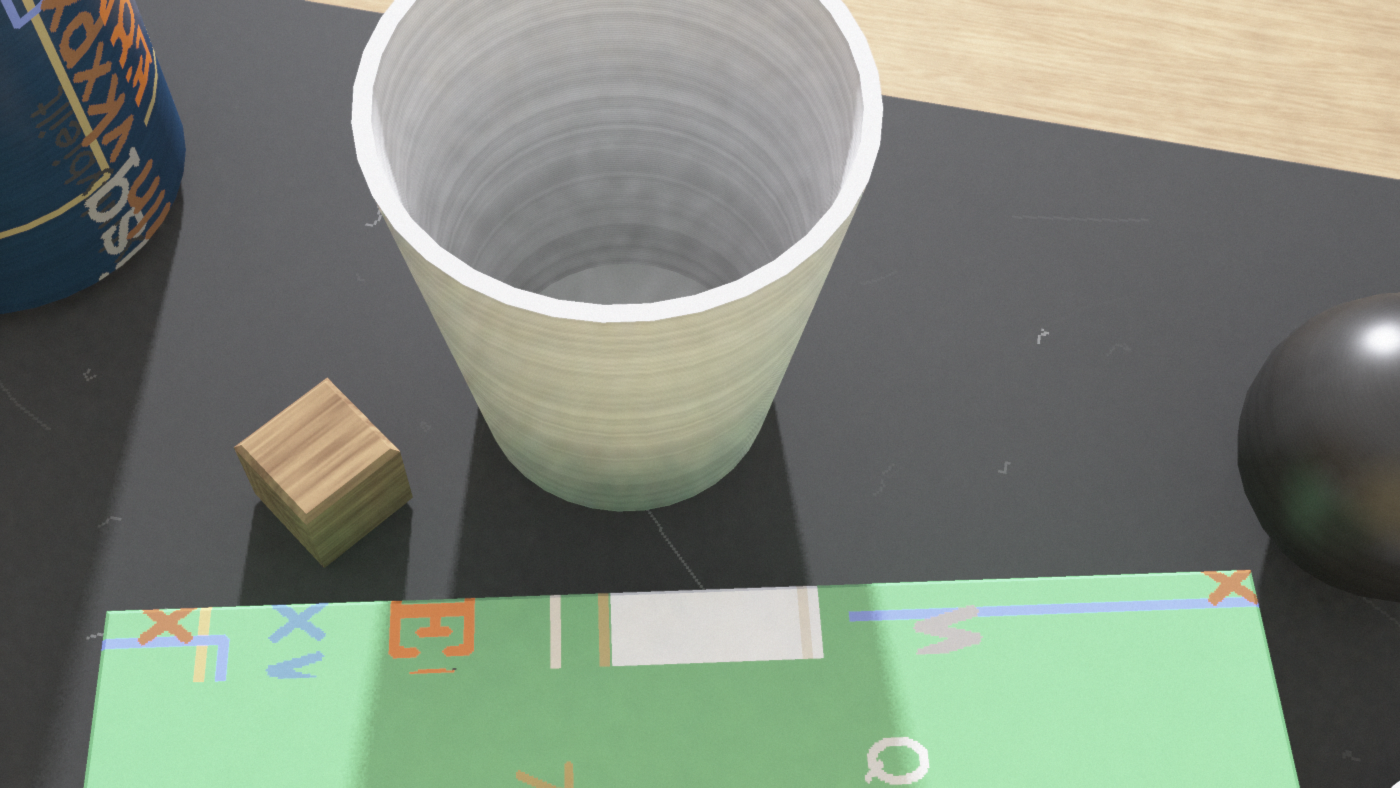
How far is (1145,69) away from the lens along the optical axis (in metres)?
1.446

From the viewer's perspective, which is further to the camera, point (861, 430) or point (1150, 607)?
point (861, 430)

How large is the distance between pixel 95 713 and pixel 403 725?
0.050 meters

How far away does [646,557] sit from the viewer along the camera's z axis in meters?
0.329

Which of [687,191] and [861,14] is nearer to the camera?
[687,191]

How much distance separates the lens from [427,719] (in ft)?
0.903

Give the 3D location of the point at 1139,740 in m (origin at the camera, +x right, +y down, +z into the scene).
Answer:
(0.072, 0.056, 0.276)

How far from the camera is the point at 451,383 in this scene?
34.7cm

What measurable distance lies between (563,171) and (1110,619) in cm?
13.4

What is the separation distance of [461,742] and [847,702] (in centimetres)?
6.3

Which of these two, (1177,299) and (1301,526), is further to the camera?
(1177,299)

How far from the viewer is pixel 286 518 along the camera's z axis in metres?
0.321

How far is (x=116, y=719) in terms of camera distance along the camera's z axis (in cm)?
27.4

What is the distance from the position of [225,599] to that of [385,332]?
0.065 meters

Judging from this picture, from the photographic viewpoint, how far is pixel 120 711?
27.5cm

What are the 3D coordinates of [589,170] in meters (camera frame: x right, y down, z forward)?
(-0.022, -0.044, 0.334)

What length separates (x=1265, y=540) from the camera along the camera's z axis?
334 mm
